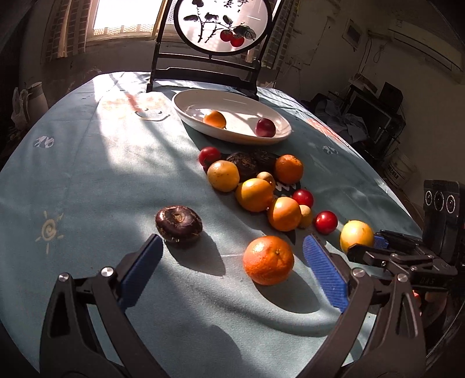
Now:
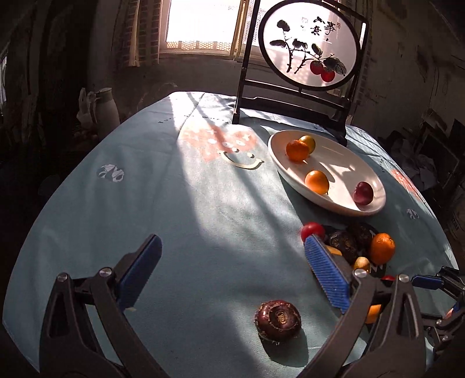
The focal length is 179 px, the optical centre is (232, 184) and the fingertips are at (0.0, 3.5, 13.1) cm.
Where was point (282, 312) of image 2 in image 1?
[179, 213]
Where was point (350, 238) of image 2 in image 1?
[247, 157]
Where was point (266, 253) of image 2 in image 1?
[167, 175]
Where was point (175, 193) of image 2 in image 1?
[92, 145]
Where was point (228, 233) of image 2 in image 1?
[134, 164]
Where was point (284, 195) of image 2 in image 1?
[185, 135]
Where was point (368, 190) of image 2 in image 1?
[269, 124]
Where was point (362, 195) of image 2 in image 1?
[264, 129]
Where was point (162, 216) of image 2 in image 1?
[82, 162]
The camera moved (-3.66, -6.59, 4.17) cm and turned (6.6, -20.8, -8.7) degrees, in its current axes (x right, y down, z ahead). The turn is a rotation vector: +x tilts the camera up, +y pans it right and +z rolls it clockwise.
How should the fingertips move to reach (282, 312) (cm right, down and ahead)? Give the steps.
Match in image 1: (179, 213)
Lens distortion: too large to triangulate
Estimated depth ≈ 11.7 cm
Right of the camera ≈ 4.1 cm
Down from the camera ≈ 10.7 cm
From the fingertips = (right, down, depth) − fingertips = (4.1, 10.7, 11.7) − (0.0, 3.5, 13.1) = (4.1, 7.2, -1.4) cm
Between the fingers? no
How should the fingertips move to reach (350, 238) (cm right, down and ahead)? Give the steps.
Match in image 1: (247, 157)
Lens distortion: too large to triangulate
Estimated depth ≈ 17.8 cm
Right of the camera ≈ 14.4 cm
Down from the camera ≈ 6.6 cm
From the fingertips = (right, down, depth) − fingertips = (14.4, 6.6, 17.8) − (0.0, 3.5, 13.1) = (14.4, 3.1, 4.7) cm
Between the fingers? no
